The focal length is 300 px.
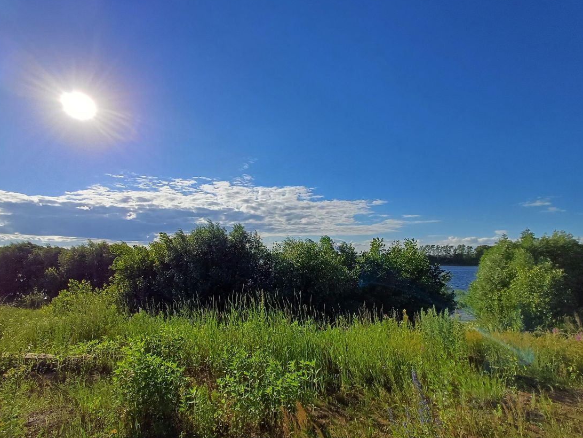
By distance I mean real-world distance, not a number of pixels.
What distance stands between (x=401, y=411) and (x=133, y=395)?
7.55ft

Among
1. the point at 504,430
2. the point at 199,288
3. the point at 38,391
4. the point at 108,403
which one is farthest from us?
the point at 199,288

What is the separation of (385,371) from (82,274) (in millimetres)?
18312

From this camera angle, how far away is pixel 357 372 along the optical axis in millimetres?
3277

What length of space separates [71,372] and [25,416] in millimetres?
1310

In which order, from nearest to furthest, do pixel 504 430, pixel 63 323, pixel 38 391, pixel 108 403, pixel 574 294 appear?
pixel 504 430 → pixel 108 403 → pixel 38 391 → pixel 63 323 → pixel 574 294

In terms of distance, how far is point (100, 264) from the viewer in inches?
656

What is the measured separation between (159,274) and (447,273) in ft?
36.1

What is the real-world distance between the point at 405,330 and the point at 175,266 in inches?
307

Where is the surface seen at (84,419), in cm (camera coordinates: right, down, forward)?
(-180, 175, 257)

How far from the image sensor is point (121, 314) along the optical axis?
20.9 feet

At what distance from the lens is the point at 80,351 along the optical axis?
3806 millimetres

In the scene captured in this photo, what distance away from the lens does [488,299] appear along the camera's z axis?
1429 cm

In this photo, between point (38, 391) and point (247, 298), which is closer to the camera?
point (38, 391)

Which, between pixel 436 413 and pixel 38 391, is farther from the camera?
pixel 38 391

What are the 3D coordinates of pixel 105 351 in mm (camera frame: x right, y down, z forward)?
(-2447, 1750, 3900)

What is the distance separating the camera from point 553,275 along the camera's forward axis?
1237 centimetres

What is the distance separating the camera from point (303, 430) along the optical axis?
7.20 feet

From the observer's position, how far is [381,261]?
11.9 meters

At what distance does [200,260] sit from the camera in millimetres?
9672

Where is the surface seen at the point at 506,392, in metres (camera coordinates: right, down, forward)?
(2.08, 1.69, 2.95)

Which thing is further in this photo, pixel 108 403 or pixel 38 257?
pixel 38 257

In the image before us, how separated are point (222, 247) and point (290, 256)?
240cm
